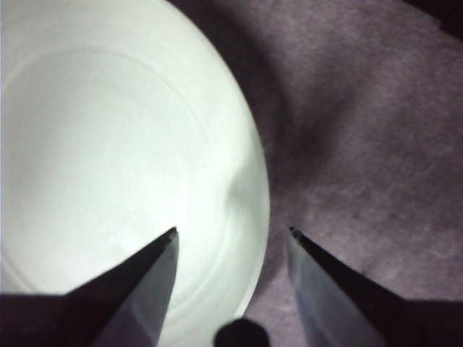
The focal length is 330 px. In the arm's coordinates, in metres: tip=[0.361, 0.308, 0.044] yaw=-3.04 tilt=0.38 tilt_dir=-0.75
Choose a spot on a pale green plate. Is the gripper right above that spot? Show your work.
Pale green plate: pixel (109, 144)
Going straight down, the gripper lands at: (246, 225)
Offset right in the image ≈ -0.074 m
Offset up in the image ≈ 0.036 m
Image right, in the arm's axes = (cos(yaw), sin(yaw)) = (cos(-3.04), sin(-3.04)) = (-0.995, -0.101)
Image up, in the arm's axes = (-sin(yaw), cos(yaw)) = (0.101, -0.995)
Move = offset right × image right + offset up × image up = -0.074 × (-0.995, -0.101) + 0.036 × (0.101, -0.995) = (0.077, -0.028) m
Goal = tip + move = (0.361, 0.308) + (0.077, -0.028) = (0.438, 0.280) m
Length of the move = √(0.077² + (-0.028)²) = 0.082 m
Lined up (within 0.02 m)? 0.082 ≥ 0.02, so no
